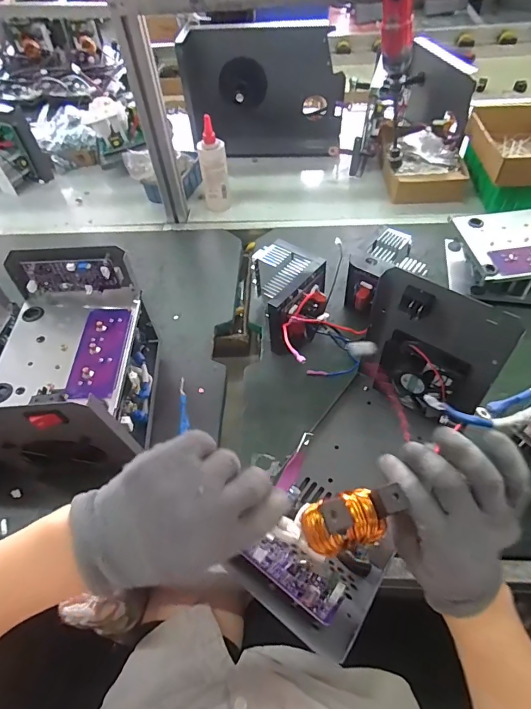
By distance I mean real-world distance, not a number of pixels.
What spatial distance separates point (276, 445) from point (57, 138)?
3.097 feet

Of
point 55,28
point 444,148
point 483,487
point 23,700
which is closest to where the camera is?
point 483,487

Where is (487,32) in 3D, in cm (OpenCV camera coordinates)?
(78.6, -113.8, 149.1)

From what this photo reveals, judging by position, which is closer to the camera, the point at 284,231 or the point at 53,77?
the point at 284,231

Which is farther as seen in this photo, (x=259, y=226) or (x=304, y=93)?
(x=304, y=93)

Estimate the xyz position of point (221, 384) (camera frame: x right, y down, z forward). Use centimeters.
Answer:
(-6.5, 4.5, 62.2)

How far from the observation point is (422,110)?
103.4 cm

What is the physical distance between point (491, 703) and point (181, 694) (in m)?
0.337

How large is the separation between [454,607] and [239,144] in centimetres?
101.2

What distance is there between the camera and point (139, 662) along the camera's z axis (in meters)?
0.518

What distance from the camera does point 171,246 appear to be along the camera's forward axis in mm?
837

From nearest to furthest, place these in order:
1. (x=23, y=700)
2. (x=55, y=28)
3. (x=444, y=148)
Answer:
(x=23, y=700) → (x=444, y=148) → (x=55, y=28)

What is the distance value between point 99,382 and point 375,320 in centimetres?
32.8

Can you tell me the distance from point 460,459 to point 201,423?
0.360 meters

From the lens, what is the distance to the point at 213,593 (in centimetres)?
58.8

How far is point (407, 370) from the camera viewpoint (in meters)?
0.508

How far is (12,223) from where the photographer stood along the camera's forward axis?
0.919m

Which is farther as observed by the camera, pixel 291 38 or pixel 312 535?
pixel 291 38

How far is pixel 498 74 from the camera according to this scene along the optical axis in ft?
4.584

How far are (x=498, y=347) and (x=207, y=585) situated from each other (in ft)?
1.595

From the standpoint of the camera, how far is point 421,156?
0.850m

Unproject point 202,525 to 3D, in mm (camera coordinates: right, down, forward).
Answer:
(-39, 104, 258)

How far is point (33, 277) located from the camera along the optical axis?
523 millimetres
